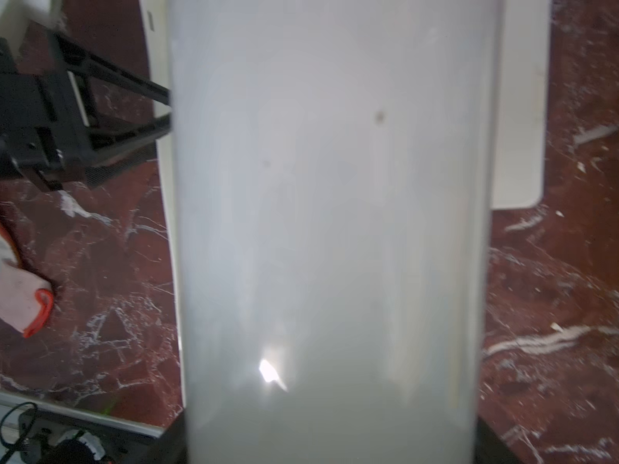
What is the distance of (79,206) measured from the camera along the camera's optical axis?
0.323 meters

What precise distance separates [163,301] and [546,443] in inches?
17.04

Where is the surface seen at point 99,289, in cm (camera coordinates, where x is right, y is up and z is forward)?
(-25.2, -6.4, 33.3)

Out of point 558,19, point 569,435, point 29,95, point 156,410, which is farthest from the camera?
point 156,410

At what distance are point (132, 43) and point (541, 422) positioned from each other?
0.553 meters

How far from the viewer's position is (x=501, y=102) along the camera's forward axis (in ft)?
0.715

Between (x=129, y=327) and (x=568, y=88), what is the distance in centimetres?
50.8

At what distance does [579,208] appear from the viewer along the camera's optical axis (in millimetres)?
217

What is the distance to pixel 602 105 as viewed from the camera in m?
0.203

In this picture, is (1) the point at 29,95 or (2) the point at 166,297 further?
(2) the point at 166,297

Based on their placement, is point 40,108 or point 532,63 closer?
point 40,108

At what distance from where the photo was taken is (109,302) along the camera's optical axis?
333mm

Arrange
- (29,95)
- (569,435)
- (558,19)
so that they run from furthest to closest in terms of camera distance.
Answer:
(569,435) > (558,19) > (29,95)

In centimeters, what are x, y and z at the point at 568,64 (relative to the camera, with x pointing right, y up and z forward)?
(22.0, 13.2, 20.4)

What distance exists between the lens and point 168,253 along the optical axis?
0.307m

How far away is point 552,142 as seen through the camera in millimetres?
214

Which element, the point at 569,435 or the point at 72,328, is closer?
the point at 569,435

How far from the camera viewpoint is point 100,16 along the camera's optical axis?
0.285m

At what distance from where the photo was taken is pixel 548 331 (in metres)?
0.236

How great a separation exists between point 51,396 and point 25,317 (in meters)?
0.110

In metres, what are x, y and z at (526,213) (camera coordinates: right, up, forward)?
(0.200, 0.016, 0.226)

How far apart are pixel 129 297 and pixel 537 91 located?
0.466 m
